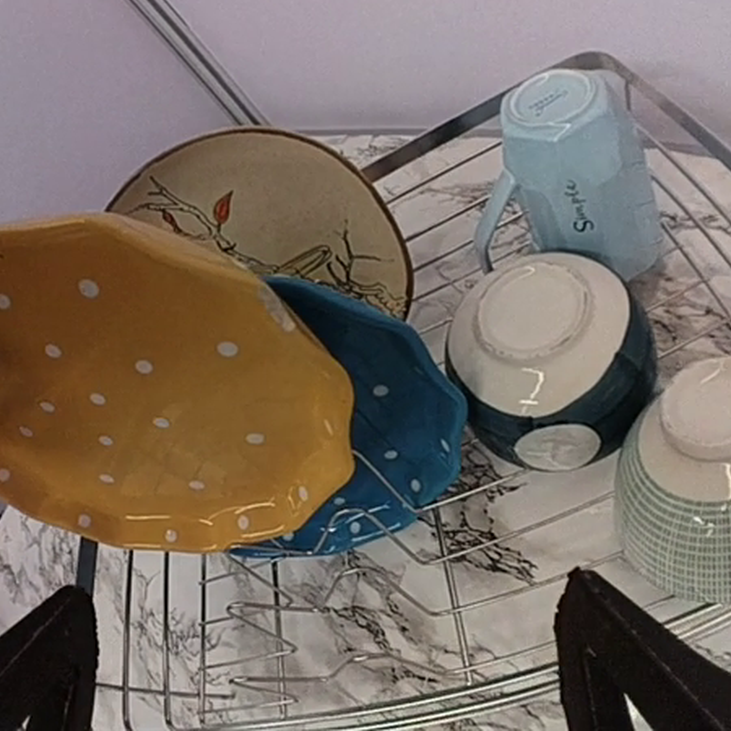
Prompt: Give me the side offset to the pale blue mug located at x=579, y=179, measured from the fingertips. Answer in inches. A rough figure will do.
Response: Right by 5 in

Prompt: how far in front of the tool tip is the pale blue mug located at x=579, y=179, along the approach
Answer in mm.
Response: 188 mm

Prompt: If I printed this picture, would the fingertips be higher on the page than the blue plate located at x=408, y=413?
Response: No

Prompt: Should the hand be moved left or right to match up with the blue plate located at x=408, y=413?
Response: Right

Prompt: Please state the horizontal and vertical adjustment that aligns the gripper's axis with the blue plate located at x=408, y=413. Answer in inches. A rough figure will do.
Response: Right by 2 in / down by 2 in

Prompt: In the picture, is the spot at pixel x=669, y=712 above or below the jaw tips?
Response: Below

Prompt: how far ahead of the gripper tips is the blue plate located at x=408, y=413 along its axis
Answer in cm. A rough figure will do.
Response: 15 cm

